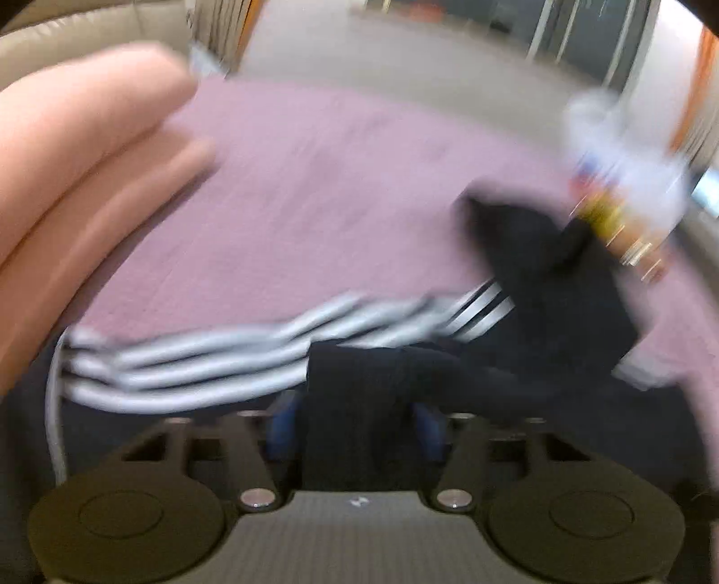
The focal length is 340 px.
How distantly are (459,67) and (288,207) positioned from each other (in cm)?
153.7

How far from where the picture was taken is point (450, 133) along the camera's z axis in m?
0.768

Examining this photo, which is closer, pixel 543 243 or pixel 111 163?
pixel 111 163

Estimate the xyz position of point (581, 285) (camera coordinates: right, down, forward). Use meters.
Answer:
(0.257, -0.036, 0.322)

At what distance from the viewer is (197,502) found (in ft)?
0.179

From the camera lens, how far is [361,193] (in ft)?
1.400

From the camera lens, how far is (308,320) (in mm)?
250

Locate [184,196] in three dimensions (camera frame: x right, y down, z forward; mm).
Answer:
(-214, -149, 361)

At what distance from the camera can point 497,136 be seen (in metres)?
0.899

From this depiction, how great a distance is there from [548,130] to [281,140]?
160.9cm

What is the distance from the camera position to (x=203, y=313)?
0.252m

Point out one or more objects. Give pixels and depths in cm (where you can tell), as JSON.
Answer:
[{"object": "black hoodie", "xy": [360, 404]}, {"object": "striped sleeve", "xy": [202, 355], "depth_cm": 21.2}]

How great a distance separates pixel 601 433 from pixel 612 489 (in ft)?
0.709

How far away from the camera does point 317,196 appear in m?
0.401

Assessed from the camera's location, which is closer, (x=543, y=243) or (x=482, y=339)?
(x=482, y=339)

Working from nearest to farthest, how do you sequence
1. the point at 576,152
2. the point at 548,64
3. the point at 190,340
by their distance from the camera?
the point at 190,340 → the point at 576,152 → the point at 548,64

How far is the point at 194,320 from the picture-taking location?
0.245m

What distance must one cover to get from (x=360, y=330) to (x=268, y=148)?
404 mm
